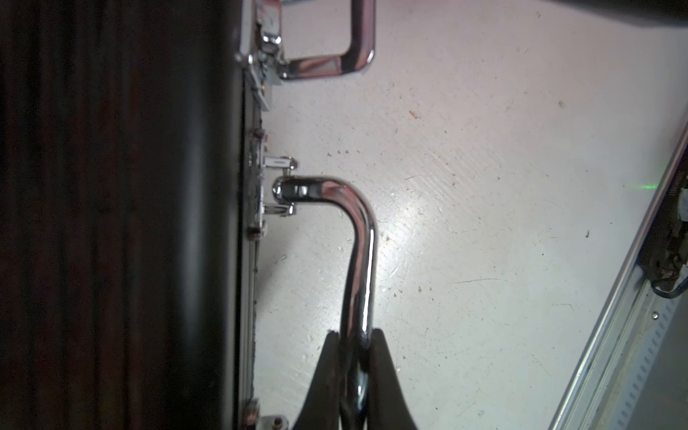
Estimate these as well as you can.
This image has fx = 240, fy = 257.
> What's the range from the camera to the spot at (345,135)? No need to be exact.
From the lens, the spot at (345,135) is about 0.15 metres away.
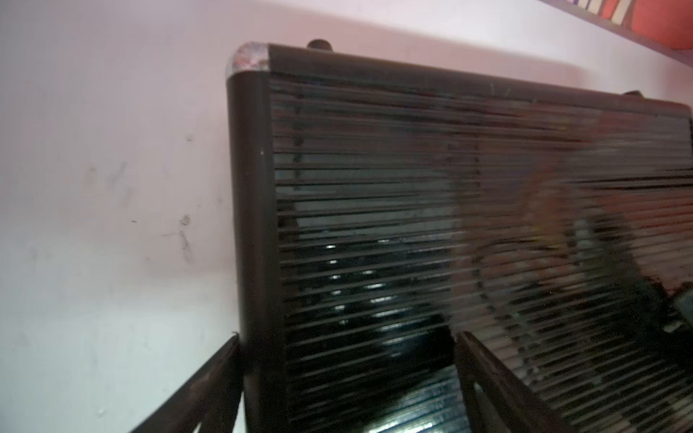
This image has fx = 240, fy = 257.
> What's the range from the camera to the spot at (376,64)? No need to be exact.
From the lens, the spot at (376,64) is about 0.09 metres away.
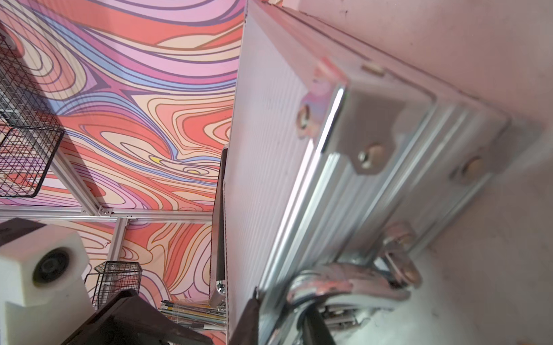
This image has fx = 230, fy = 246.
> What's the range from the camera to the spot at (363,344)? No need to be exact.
From the lens, the spot at (363,344) is about 0.12 metres away.
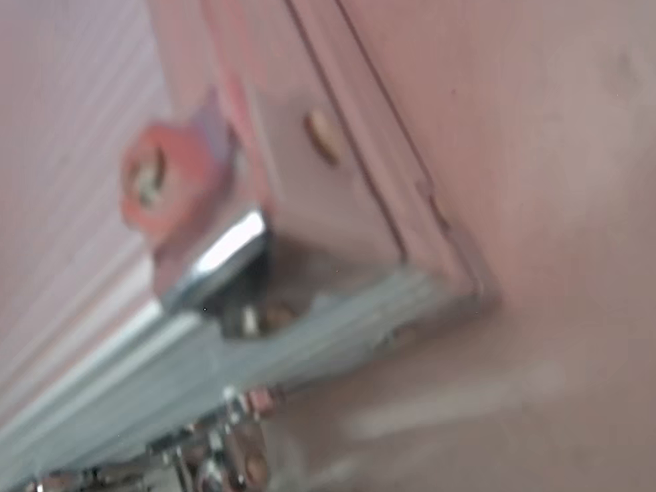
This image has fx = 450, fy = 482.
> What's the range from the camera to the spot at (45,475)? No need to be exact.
From the lens, the spot at (45,475) is about 0.09 metres away.
